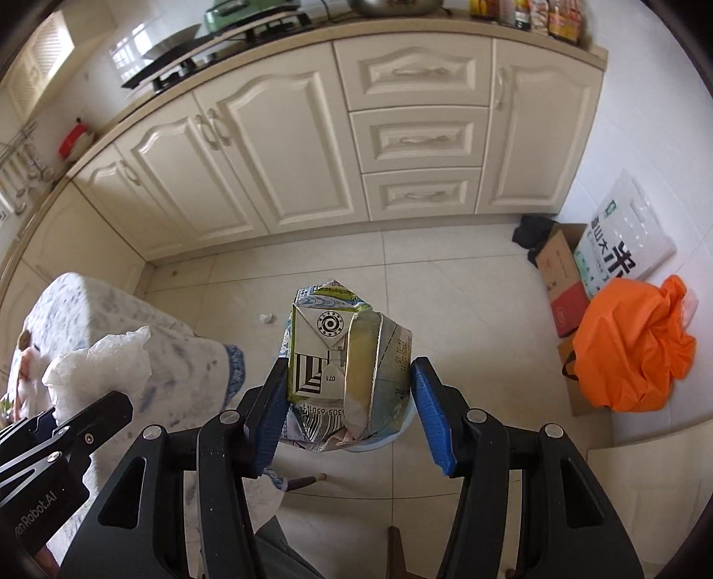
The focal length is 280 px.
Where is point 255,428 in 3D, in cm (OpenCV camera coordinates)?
(-2.9, 4.1, 7.3)

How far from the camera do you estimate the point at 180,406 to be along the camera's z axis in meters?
0.245

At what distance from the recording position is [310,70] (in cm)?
51.2

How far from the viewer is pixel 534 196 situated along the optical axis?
820 millimetres

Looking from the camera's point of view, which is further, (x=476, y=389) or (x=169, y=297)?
(x=169, y=297)

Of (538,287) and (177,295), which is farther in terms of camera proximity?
(177,295)

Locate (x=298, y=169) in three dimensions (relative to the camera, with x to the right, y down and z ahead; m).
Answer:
(-0.163, -0.387, 0.798)

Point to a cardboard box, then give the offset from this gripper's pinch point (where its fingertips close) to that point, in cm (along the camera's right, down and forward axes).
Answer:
(562, 285), offset (68.2, -5.8, 56.9)

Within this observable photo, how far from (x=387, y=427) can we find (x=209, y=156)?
2.995 feet

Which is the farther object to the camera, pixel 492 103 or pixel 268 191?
pixel 268 191

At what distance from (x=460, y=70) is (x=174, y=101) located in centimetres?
78.6

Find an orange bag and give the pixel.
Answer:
(633, 348)

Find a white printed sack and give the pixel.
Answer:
(624, 236)

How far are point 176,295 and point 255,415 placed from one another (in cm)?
130.5

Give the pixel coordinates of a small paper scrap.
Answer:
(266, 317)

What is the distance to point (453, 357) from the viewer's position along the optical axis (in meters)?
0.778

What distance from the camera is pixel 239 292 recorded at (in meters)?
1.047

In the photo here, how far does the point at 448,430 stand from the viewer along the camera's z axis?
0.071m

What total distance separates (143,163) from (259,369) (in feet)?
2.799

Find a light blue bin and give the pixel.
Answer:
[384,441]

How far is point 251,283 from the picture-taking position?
105.7cm

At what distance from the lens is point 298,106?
1.985 feet
